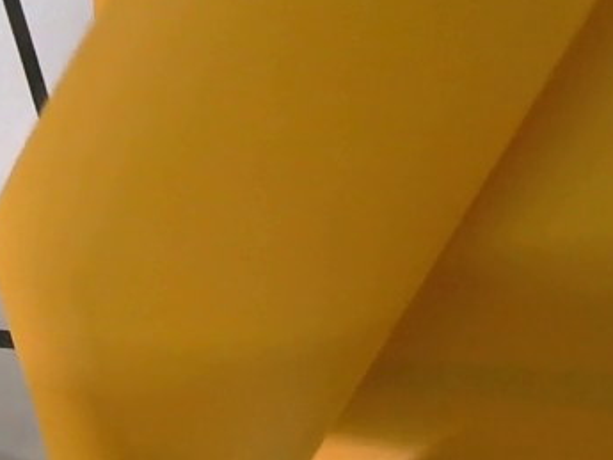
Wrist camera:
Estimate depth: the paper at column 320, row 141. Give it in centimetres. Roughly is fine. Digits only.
7
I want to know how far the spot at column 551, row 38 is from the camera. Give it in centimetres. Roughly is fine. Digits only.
6
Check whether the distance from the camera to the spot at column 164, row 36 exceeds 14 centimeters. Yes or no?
No.
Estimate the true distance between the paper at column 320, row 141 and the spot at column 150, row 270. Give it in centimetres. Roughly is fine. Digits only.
3
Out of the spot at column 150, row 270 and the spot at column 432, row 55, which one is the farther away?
spot at column 150, row 270
